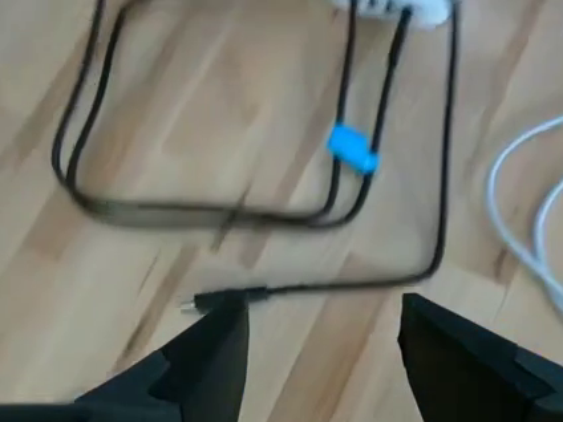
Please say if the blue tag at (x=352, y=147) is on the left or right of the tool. right
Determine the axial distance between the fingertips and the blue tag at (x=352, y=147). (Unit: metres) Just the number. 0.149
